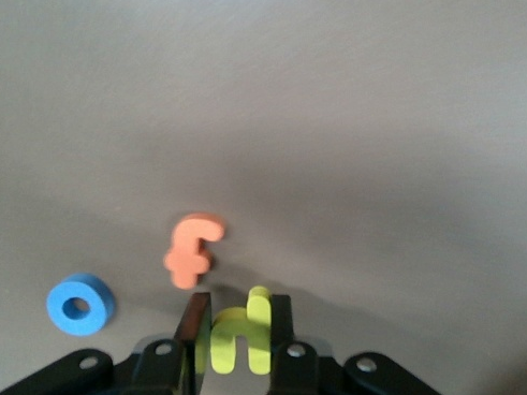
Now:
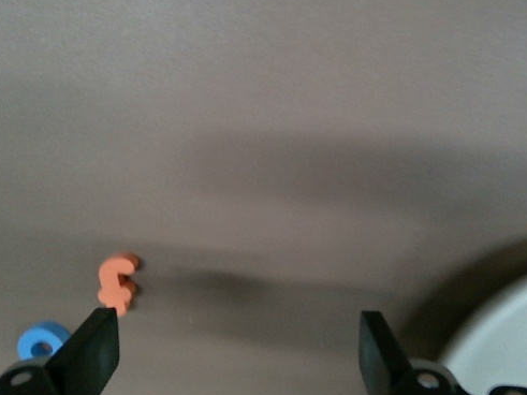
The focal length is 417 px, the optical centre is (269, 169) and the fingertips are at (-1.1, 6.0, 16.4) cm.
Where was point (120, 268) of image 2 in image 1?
[202, 233]
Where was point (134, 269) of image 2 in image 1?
[221, 237]
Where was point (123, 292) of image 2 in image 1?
[199, 261]
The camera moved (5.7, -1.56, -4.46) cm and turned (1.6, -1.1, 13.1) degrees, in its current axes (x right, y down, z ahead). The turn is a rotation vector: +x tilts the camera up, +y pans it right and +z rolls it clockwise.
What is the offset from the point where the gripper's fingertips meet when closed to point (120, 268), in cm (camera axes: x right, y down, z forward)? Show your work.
In image 1: (202, 233)
Lens distortion: small
Without the rotation = (202, 233) rotated by (-1.6, 1.1, -13.1) degrees = (227, 257)
Parallax in x = 227 - 120 = 107 px
Pixels from centre = 227 - 269 = -42 px
Depth = (focal length * move right - pixels from centre * move ahead) / parallax = (417 * 5.7 - (-42) * (-4.46)) / 107 = (2376.9 - 187.32) / 107 = 2189.58 / 107 = 20.5 cm
Right of the camera = (x - centre x) * depth / focal length = (120 - 269) * 20.5 / 417 = -7.3 cm
Down from the camera = (y - centre y) * depth / focal length = (268 - 169) * 20.5 / 417 = 4.9 cm
Offset = (right, down, depth) - fingertips = (-7.3, 4.9, 20.5) - (-1.1, 6.0, 16.4) = (-6.2, -1.1, 4.1) cm
Would the fingertips close on that exact spot? no
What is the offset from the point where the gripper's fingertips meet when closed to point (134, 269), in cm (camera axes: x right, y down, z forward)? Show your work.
In image 1: (221, 237)
Lens distortion: small
Without the rotation = (221, 237) rotated by (-1.6, 1.1, -13.1) degrees = (247, 257)
Parallax in x = 247 - 134 = 113 px
Pixels from centre = 247 - 269 = -22 px
Depth = (focal length * move right - pixels from centre * move ahead) / parallax = (417 * 5.7 - (-22) * (-4.46)) / 113 = (2376.9 - 98.12) / 113 = 2278.78 / 113 = 20.2 cm
Right of the camera = (x - centre x) * depth / focal length = (134 - 269) * 20.2 / 417 = -6.5 cm
Down from the camera = (y - centre y) * depth / focal length = (269 - 169) * 20.2 / 417 = 4.8 cm
Offset = (right, down, depth) - fingertips = (-6.5, 4.8, 20.2) - (-1.1, 6.0, 16.4) = (-5.4, -1.2, 3.8) cm
Would the fingertips close on that exact spot? no
